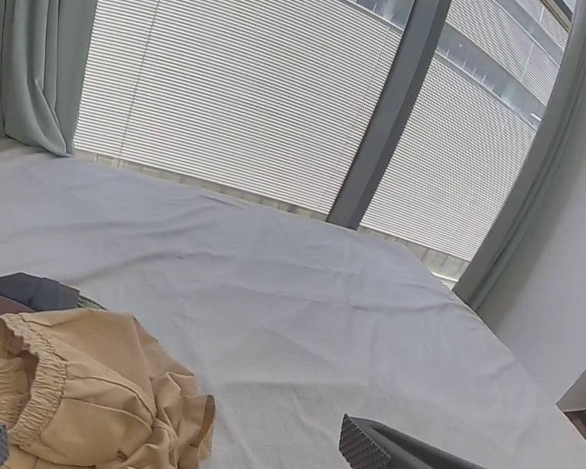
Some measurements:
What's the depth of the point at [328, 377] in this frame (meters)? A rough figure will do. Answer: 0.67m
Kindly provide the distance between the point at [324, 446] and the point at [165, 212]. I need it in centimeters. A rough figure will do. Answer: 77cm
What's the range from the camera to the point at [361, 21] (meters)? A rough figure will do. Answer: 1.48m
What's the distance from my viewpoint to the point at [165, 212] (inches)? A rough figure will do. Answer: 40in
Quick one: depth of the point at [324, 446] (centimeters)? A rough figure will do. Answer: 51cm
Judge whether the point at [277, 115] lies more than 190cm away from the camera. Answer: nope
